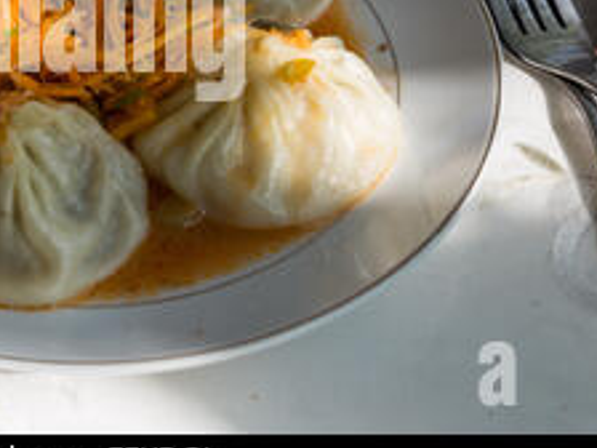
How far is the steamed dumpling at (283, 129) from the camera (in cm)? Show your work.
Opposite edges: (200, 213), (359, 56)
Physical size ≈ 6.9 cm
Size in the image = √((359 - 200)² + (213 - 56)²) = 223 px
Focal length ≈ 1570 px
Distance from the camera = focal length × physical size / size in the image = 1570 × 6.9 / 223 = 48.6 cm
